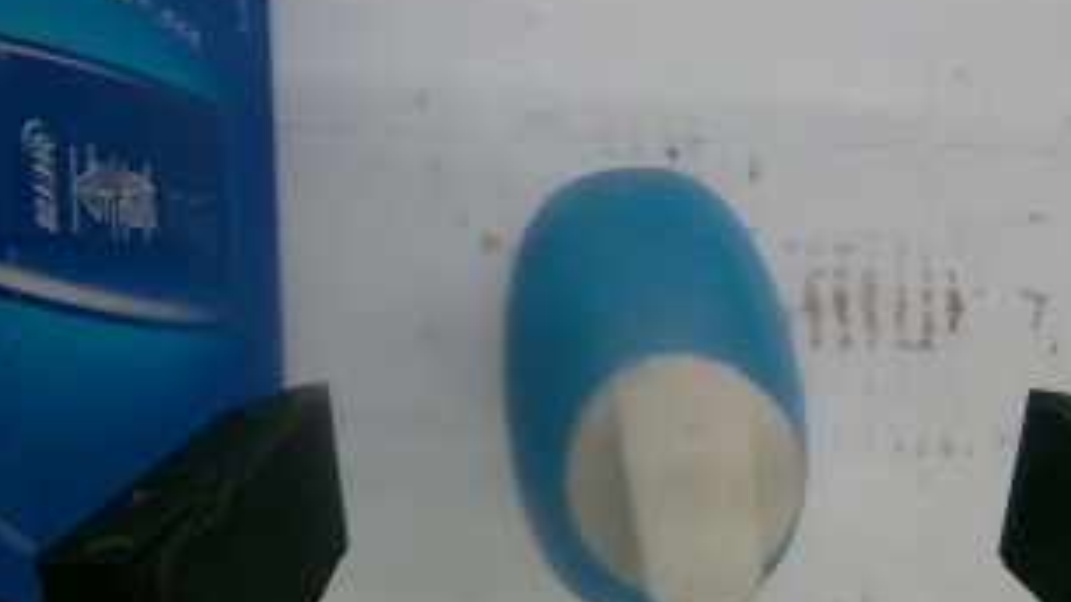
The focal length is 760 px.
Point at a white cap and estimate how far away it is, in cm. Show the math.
Pixel: (691, 484)
Endpoints: (588, 403), (774, 552)
Size in pixels = √((774 - 588)² + (552 - 403)²) = 238 px
Real size ≈ 3.2 cm
Depth = focal length · real size / size in pixels = 760 · 3.2 / 238 = 10.2 cm
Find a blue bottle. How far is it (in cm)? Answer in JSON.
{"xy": [656, 411], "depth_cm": 10.1}
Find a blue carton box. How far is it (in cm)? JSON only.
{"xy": [82, 246], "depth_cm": 16.4}
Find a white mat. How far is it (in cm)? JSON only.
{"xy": [939, 106], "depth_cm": 28.8}
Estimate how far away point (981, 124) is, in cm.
29.0
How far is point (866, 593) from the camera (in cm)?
30.7
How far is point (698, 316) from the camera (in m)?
0.122
